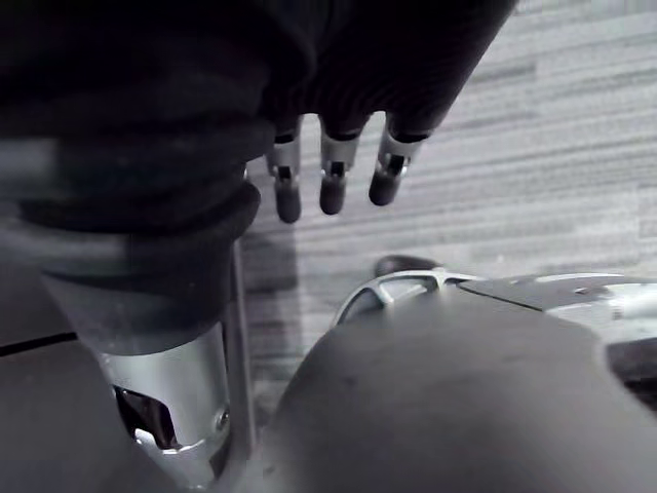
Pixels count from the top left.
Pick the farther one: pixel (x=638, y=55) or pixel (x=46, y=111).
Pixel (x=638, y=55)
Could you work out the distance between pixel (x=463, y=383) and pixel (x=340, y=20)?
7.9 centimetres
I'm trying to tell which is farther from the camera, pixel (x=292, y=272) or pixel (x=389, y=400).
Pixel (x=292, y=272)
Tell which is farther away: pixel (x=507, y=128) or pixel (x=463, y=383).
Pixel (x=507, y=128)
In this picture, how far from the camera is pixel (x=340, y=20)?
5.8 centimetres
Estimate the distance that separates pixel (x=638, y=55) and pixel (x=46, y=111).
71.6 centimetres
